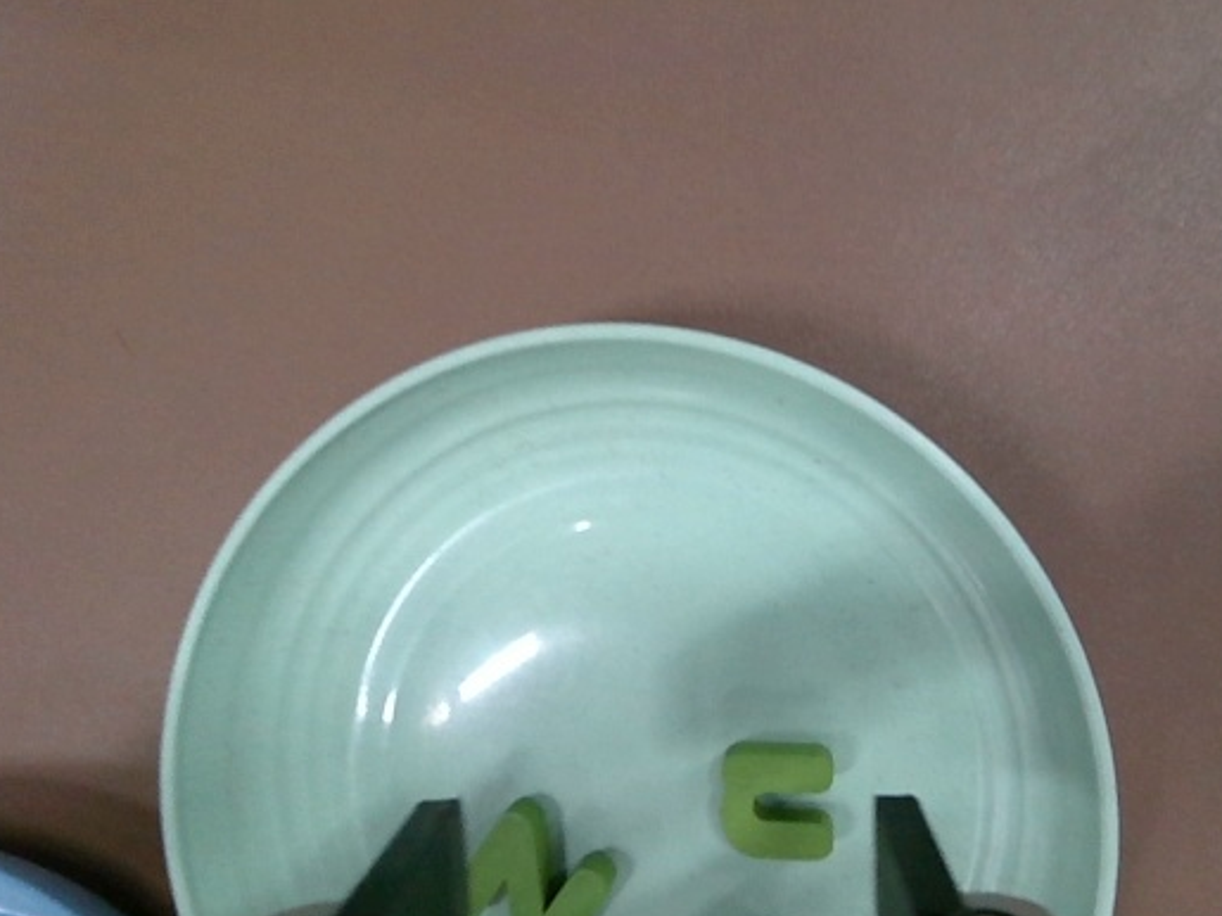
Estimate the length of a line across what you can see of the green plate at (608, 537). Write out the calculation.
Actual size: about 19.1 cm
Edge pixels: (169, 691), (1097, 691)
Apparent size = 1097 - 169 = 928 px
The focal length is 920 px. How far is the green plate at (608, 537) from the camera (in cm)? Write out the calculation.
Depth = focal length * actual size / apparent size = 920 * 19.1 / 928 = 18.9 cm
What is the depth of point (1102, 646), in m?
0.198
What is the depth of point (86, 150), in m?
0.226
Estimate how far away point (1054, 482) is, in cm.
19.8
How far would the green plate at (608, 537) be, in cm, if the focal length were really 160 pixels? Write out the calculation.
Depth = focal length * actual size / apparent size = 160 * 19.1 / 928 = 3.3 cm
